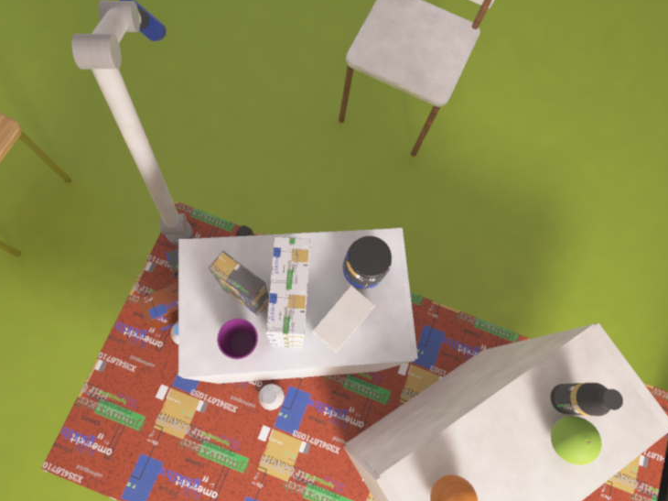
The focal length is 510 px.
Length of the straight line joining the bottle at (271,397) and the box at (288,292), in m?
0.473 m.

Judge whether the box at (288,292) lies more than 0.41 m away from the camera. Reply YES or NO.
YES.

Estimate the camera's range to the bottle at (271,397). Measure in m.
1.135 m.

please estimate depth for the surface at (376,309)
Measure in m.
0.976 m.

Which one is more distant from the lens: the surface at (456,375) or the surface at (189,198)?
The surface at (189,198).

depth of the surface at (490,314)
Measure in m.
2.226 m.

